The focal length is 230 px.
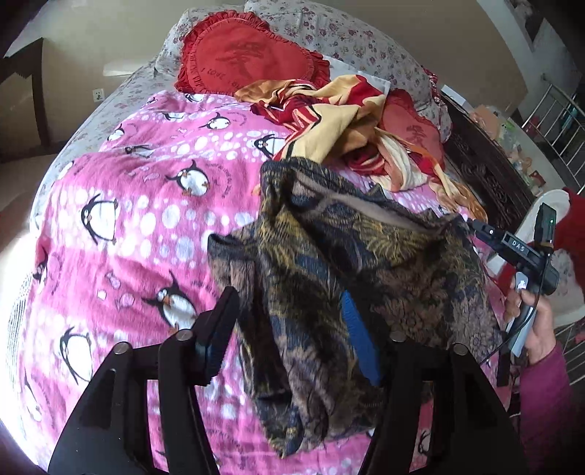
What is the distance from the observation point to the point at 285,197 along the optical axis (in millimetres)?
191

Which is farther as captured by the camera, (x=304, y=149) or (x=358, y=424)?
(x=304, y=149)

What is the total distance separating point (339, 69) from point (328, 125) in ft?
1.75

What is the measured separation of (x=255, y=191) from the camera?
23.5cm

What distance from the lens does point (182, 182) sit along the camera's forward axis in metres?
0.21

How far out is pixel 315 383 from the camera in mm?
145

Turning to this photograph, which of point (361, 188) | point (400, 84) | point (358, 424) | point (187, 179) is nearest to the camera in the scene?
point (358, 424)

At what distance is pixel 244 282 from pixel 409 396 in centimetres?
14.8

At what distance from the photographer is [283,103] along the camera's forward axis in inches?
16.34

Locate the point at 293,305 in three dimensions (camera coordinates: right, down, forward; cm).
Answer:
(0.3, 5.0, 16.3)

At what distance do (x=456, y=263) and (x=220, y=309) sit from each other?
14.34 inches

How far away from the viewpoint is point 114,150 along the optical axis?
0.21m

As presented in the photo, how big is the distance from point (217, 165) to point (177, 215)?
3.15 inches

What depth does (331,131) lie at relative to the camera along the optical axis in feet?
0.80

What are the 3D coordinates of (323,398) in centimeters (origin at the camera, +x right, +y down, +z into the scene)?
(2.7, 12.7, 14.5)

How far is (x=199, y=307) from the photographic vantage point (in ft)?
0.60

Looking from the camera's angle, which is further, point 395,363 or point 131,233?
point 131,233

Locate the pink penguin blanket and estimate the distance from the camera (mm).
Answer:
(146, 219), 185 mm
